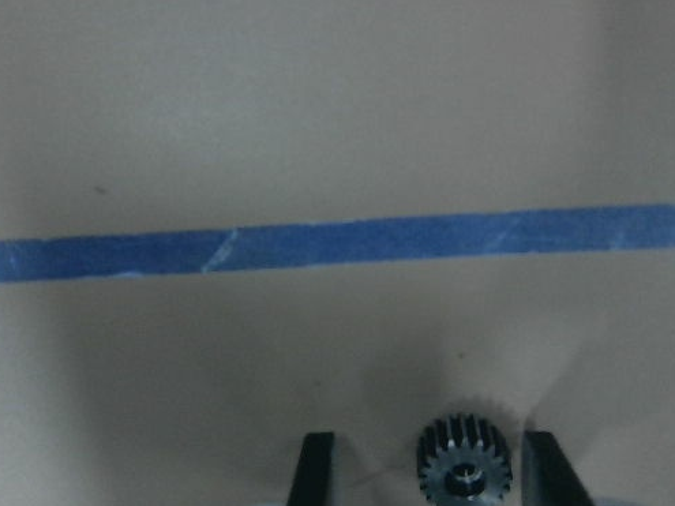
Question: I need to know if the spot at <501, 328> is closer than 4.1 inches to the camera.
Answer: no

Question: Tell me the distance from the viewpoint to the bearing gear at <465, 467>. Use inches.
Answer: 5.9

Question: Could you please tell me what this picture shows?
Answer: The picture shows a small dark gear with a hole in its centre, sitting between two dark gripper fingers on a pale surface crossed by a strip of blue tape.

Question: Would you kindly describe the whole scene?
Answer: A pale, greyish-beige surface fills the view, with a strip of blue tape running across it from left to right. Near the bottom, a dark toothed gear with a central hole sits between the two dark fingers of a gripper, closer to the right one. The lighting is dim, with soft shadows and a few small specks on the surface.

